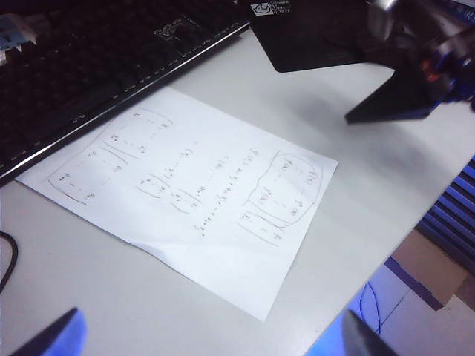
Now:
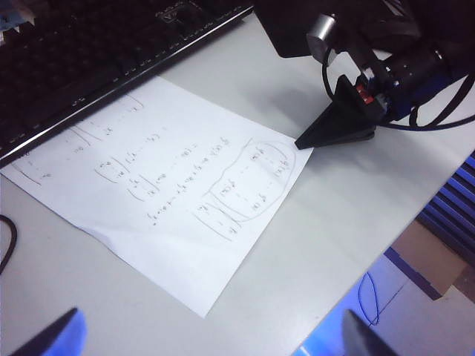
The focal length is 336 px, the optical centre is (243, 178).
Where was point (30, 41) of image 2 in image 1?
[32, 60]
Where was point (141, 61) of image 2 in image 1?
[140, 78]
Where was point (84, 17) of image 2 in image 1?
[85, 35]
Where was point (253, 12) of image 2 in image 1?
[250, 29]
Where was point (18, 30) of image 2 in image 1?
[19, 49]
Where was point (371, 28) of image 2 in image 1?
[366, 43]
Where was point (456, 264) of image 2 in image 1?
[457, 273]
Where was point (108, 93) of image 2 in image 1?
[108, 109]
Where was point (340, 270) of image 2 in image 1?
[338, 283]
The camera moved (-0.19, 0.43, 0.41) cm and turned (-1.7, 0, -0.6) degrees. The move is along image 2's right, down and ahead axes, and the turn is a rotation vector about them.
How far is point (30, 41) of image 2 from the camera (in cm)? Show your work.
Same point in image 1: (32, 60)
Lens distortion: small
Corrected for the turn = (32, 60) rotated by (1.7, 0, 0.6) degrees = (31, 46)
Disparity in y = 46 - 41 = 5 px, too small to triangulate
Estimated depth ≈ 38.2 cm
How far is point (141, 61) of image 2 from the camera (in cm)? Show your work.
Same point in image 1: (140, 78)
Lens distortion: small
Corrected for the turn = (140, 78) rotated by (1.7, 0, 0.6) degrees = (140, 66)
Disparity in y = 66 - 61 = 5 px, too small to triangulate
Estimated depth ≈ 40.7 cm
